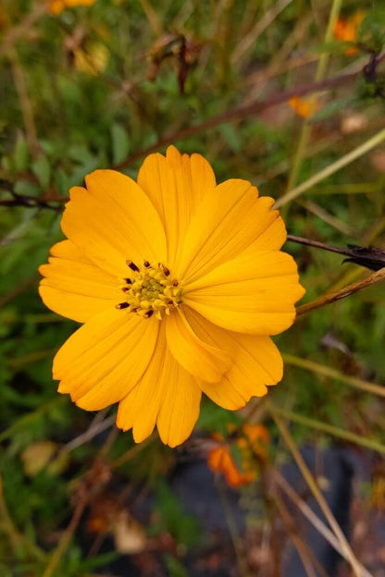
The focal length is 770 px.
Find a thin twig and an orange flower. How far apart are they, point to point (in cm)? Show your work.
Thin twig: at (24, 104), depth ≈ 27.9 cm
Orange flower: at (170, 293), depth ≈ 16.4 cm
Offset in the image plane ≈ 8.8 cm
Depth offset = 27.9 - 16.4 = 11.5 cm
Total distance = √(offset in the image plane² + depth offset²) = √(8.8² + 11.5²) = 14.5 cm
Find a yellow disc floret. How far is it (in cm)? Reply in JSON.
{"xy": [150, 290], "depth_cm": 16.4}
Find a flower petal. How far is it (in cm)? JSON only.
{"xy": [249, 293], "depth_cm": 15.6}
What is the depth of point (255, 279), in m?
0.15
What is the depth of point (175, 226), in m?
0.17
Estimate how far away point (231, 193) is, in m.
0.15
